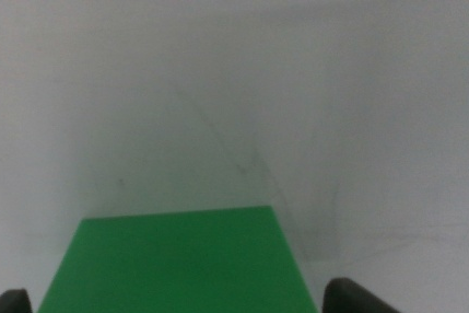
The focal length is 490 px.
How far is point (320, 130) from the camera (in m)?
0.125
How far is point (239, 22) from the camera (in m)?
0.117
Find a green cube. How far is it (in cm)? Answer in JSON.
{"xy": [178, 296], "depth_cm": 10.1}
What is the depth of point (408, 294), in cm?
13.9
